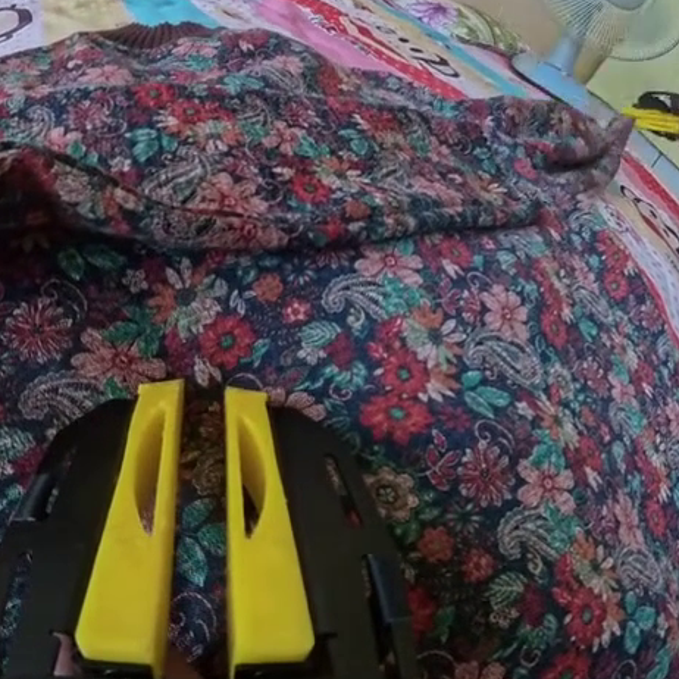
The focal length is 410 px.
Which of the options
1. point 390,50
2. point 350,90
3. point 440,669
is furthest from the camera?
point 390,50

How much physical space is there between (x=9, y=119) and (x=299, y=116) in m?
0.192

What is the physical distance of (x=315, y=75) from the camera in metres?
0.352

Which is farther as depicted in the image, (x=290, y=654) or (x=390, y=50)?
(x=390, y=50)

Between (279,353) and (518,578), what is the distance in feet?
0.465

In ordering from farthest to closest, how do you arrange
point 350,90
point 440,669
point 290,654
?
point 350,90 > point 440,669 > point 290,654

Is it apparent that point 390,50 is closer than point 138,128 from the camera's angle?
No

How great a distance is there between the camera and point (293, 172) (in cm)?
23.7

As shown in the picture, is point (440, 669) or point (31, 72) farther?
point (31, 72)

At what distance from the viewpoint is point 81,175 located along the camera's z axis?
12.9 cm

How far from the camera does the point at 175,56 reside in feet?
1.021

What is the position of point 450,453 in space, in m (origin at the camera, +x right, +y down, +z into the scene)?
(0.050, 0.048, 0.179)

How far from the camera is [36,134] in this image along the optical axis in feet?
0.599

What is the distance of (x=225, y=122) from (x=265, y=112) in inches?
1.44

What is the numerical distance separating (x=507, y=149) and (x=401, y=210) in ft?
0.703

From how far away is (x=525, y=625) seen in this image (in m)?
0.142

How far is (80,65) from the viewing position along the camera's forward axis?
24.5 centimetres

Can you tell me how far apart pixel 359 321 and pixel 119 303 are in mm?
113

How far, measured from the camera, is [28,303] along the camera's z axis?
14.2cm

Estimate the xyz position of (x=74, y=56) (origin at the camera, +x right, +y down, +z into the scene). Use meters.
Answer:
(-0.188, -0.242, 0.248)

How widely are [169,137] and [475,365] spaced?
0.210 meters

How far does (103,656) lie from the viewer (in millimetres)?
45

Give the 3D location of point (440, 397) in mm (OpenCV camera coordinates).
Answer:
(48, 26, 195)
